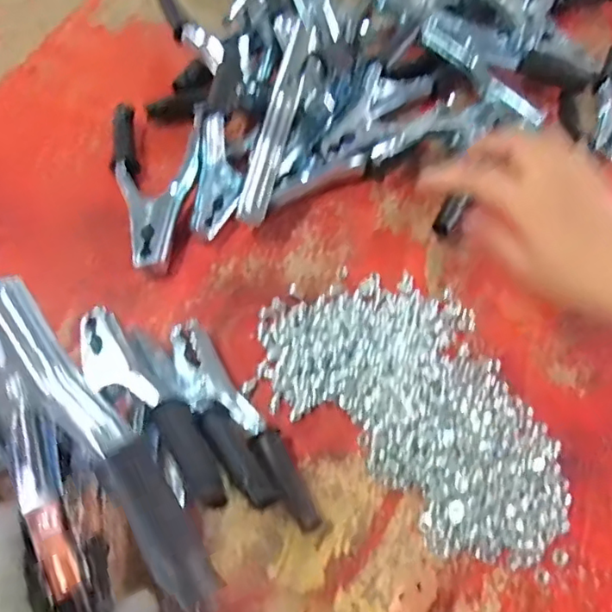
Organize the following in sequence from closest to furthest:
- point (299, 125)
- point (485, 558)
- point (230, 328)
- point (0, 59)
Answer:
point (485, 558) < point (230, 328) < point (299, 125) < point (0, 59)

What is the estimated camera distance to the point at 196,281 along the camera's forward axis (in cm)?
41.2

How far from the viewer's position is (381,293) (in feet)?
1.341

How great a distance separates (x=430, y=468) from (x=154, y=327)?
0.200m

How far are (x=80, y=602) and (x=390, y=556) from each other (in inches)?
6.80

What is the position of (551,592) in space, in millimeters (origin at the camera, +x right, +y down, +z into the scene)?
(141, 164, 328)

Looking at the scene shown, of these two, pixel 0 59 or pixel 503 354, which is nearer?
pixel 503 354

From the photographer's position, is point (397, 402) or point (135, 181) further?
point (135, 181)

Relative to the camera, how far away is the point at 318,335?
15.11 inches

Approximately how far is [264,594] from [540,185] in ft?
0.954

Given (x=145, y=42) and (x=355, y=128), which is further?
(x=145, y=42)

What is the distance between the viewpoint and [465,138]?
0.479 metres

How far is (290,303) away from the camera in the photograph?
0.402 meters

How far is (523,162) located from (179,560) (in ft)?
0.993

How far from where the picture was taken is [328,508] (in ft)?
1.123

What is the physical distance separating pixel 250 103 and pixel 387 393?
26.0 centimetres

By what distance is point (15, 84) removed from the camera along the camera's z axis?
0.491 metres

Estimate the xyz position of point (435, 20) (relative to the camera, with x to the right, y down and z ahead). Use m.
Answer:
(0.116, -0.255, 0.510)

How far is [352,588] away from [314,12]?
459 mm

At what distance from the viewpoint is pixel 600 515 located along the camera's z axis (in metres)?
0.347

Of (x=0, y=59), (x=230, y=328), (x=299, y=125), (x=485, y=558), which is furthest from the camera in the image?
(x=0, y=59)

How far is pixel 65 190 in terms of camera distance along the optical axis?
44.5 centimetres

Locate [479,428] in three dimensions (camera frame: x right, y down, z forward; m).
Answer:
(0.109, 0.077, 0.361)
